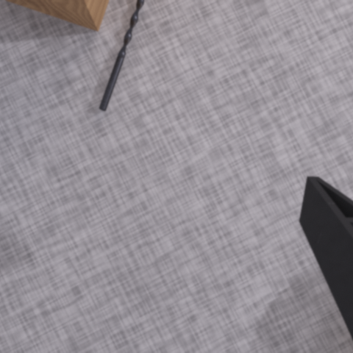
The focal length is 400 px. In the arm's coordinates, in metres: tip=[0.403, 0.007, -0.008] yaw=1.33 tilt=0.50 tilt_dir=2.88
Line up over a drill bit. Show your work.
Drill bit: pixel (120, 58)
Spot straight below the gripper: (151, 195)
Gap right in the picture ~ -0.015 m
Gap up in the picture ~ 0.066 m
Picture right, in the arm's axes = (cos(yaw), sin(yaw)) = (cos(1.33), sin(1.33)) = (0.238, 0.971)
Picture up, in the arm's axes = (-sin(yaw), cos(yaw)) = (-0.971, 0.238)
Move = gap right * picture right + gap up * picture up = -0.015 * (0.238, 0.971) + 0.066 * (-0.971, 0.238) = (-0.068, 0.001) m
Goal = tip + move = (0.403, 0.007) + (-0.068, 0.001) = (0.335, 0.008) m
Distance to move = sqrt((-0.068)**2 + 0.001**2) = 0.068 m
Already lined up (within 0.02 m)? 0.068 >= 0.02, so no
